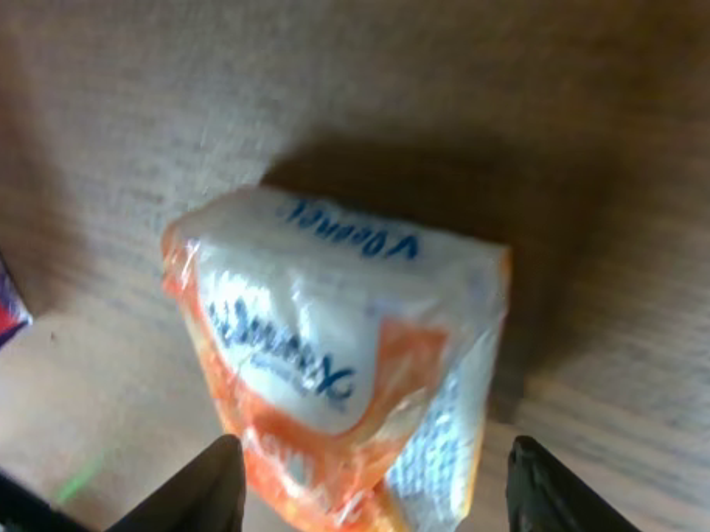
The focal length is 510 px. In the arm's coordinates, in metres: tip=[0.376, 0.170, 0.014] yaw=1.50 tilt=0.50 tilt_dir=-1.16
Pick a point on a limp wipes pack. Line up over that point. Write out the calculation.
Limp wipes pack: pixel (341, 302)
Where the gripper would land: (368, 464)
Gap right in the picture ~ -0.002 m
Gap up in the picture ~ 0.043 m
Picture right, in the arm's axes = (cos(yaw), sin(yaw)) = (cos(1.50), sin(1.50)) = (0.071, 0.997)
Picture up, in the arm's axes = (-sin(yaw), cos(yaw)) = (-0.997, 0.071)
Move = gap right * picture right + gap up * picture up = -0.002 * (0.071, 0.997) + 0.043 * (-0.997, 0.071) = (-0.043, 0.001) m
New position = tip + move = (0.376, 0.170) + (-0.043, 0.001) = (0.333, 0.171) m
Distance to move = sqrt((-0.043)**2 + 0.001**2) = 0.043 m
Lined up before moving (within 0.02 m)? 0.043 >= 0.02, so no
